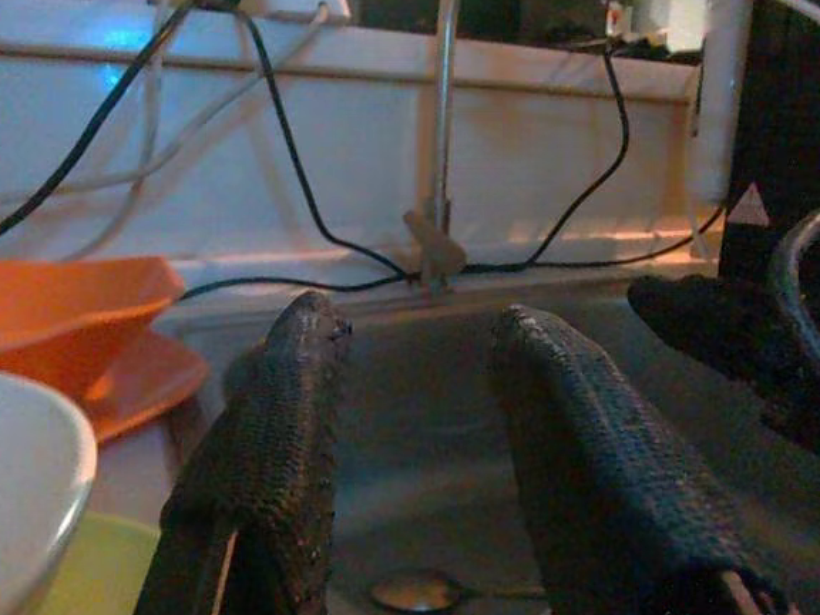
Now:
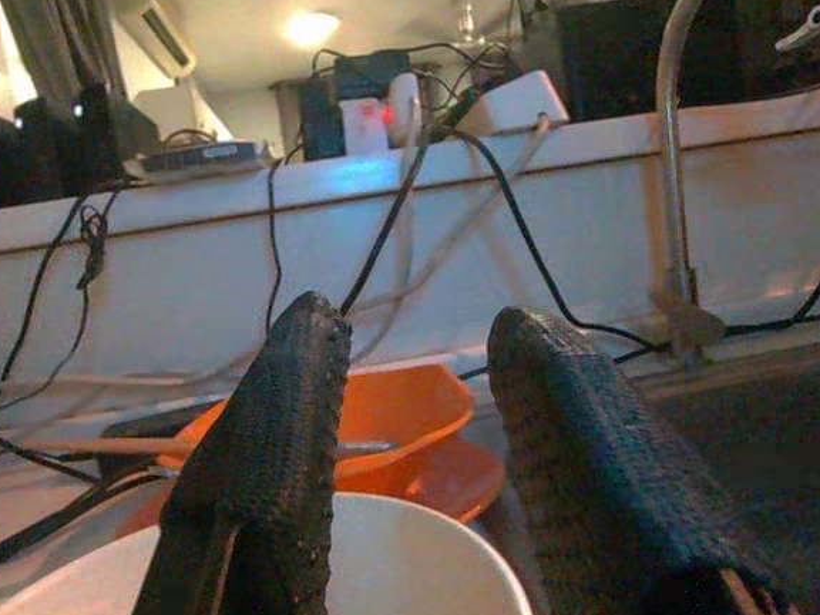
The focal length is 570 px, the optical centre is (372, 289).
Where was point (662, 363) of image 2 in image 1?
[410, 290]
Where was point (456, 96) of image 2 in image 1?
out of view
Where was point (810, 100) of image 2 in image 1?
[569, 60]
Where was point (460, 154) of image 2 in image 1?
[229, 32]
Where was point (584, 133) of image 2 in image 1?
[362, 39]
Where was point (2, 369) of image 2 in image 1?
out of view
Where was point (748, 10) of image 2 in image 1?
out of view
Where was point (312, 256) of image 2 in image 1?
[23, 117]
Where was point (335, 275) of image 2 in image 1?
[53, 146]
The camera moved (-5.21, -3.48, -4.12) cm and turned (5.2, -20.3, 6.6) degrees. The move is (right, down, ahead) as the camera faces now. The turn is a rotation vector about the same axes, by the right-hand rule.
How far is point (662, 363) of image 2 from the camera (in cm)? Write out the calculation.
Match in image 1: (410, 290)
Lens distortion: small
Corrected for the turn = (410, 290) rotated by (-5.2, 20.3, -6.6) degrees = (630, 328)
Parallax in y = 328 - 363 = -35 px
Pixels from centre = 328 - 289 = 39 px
Depth = (focal length * move down - pixels from centre * move ahead) / parallax = (570 * (-3.48) - 39 * (-4.12)) / (-35) = (-1983.6 - (-160.68)) / (-35) = -1822.92 / (-35) = 52.1 cm
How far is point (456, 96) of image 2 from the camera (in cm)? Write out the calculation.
Match in image 1: out of view, so can't triangulate
Estimated depth ~ 56.1 cm
